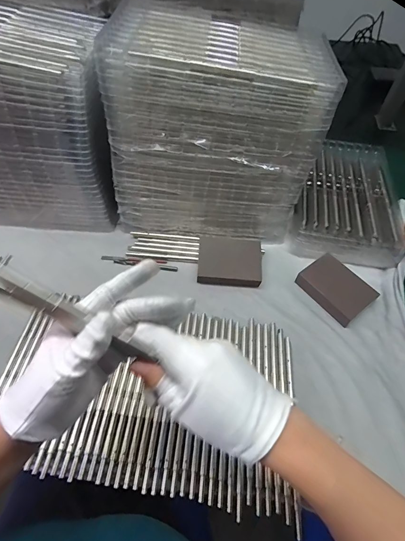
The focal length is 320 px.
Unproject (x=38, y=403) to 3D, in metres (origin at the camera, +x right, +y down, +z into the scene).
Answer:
(-0.112, 0.091, 0.217)

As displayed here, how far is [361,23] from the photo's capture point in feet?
2.957

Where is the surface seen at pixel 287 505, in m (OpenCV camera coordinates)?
(0.088, 0.243, 0.340)

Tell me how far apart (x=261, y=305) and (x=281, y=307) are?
0.031 metres

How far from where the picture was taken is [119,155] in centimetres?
43.3

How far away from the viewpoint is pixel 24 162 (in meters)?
0.449

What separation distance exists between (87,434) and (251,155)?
398 mm

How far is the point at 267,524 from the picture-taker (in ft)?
2.791

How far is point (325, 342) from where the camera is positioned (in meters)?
0.446

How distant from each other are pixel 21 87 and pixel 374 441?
0.587 m

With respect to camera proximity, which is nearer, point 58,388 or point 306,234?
point 58,388

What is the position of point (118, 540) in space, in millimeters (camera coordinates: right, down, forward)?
(-66, 209, 252)

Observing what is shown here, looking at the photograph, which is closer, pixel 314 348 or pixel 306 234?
pixel 314 348

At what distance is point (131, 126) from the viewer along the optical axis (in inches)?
15.75

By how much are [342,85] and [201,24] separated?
0.208 meters

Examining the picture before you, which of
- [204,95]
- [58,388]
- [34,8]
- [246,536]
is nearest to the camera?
[58,388]

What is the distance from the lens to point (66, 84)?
0.370 m

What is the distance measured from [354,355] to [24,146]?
53.2cm

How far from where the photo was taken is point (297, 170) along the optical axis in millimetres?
436

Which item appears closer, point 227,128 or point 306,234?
point 227,128

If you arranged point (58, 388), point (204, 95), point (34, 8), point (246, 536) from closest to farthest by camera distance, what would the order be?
point (58, 388) < point (204, 95) < point (34, 8) < point (246, 536)

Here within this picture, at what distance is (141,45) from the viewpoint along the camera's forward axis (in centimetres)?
35.9

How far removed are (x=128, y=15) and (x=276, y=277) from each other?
40.9cm
